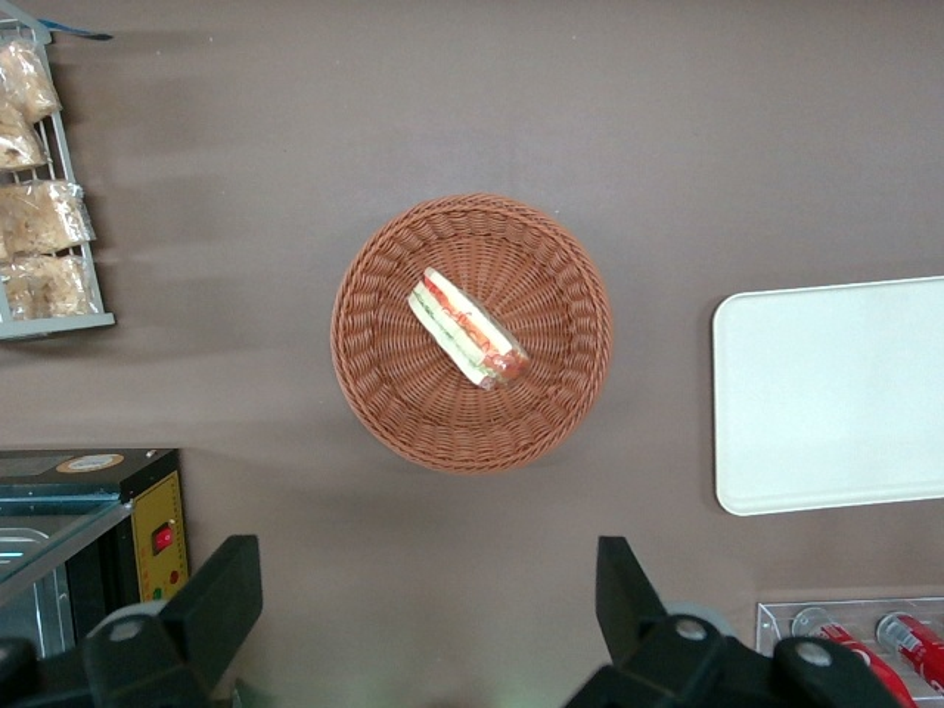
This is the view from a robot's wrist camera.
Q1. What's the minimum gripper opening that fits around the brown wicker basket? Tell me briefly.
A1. Probably around 27.8 centimetres.

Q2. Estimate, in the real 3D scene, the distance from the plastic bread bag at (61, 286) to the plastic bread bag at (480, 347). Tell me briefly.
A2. Straight line: 42.4 centimetres.

